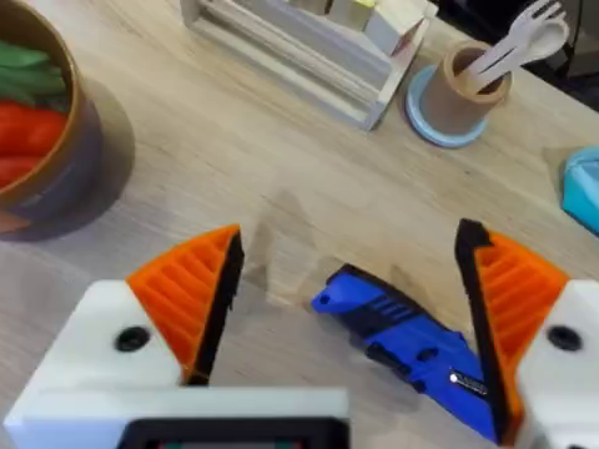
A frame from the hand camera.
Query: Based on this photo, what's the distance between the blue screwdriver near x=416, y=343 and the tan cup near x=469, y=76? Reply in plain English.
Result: approx 21.6 cm
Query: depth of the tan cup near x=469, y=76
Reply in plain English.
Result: The camera is 35.8 cm from the tan cup near x=469, y=76.
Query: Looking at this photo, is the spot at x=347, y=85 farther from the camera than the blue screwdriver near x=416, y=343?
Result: Yes.
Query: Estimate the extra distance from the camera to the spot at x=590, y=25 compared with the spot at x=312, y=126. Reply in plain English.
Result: The gap is 96.5 cm.
